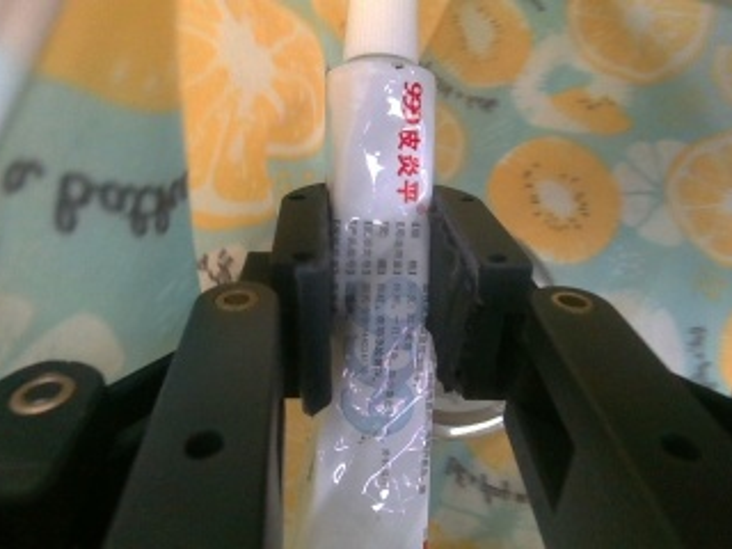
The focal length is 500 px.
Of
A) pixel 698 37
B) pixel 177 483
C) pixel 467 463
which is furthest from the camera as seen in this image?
pixel 698 37

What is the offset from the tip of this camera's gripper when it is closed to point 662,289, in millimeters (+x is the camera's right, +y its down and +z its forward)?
(105, 10, 71)

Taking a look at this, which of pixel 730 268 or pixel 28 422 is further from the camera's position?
pixel 730 268

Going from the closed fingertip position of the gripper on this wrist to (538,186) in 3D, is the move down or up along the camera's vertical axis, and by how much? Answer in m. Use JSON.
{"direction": "up", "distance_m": 0.028}

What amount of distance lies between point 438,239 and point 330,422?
41 mm

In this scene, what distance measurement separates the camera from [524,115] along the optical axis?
0.629ft

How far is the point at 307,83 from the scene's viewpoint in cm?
19.4

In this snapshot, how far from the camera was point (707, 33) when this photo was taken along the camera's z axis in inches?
7.26

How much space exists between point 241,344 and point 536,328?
1.77 inches

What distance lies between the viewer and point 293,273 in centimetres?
8.1

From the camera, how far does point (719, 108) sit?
18.8cm

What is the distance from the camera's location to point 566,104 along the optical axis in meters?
0.19

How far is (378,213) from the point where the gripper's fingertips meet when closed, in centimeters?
1.7

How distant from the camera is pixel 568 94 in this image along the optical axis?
194mm

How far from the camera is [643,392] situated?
6.4 cm

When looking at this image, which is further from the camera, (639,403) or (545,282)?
(545,282)

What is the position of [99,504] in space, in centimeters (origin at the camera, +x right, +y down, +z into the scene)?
(-3.3, 2.8, 5.9)

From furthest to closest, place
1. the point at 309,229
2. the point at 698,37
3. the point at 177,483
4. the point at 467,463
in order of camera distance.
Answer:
the point at 698,37, the point at 467,463, the point at 309,229, the point at 177,483

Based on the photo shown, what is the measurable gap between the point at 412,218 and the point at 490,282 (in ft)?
0.07

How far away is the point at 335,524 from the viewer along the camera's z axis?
0.10m

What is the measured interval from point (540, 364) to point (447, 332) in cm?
1.9

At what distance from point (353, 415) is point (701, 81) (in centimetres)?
18.7

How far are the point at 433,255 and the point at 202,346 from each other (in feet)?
0.15

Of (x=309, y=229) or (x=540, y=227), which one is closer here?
(x=309, y=229)

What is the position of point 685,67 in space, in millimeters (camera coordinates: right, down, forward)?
(120, -78, 191)

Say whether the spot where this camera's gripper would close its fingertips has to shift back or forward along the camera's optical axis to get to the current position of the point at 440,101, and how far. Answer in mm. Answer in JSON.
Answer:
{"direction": "forward", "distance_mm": 80}

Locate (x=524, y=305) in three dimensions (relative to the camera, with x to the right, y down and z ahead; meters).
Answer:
(0.026, 0.005, 0.084)
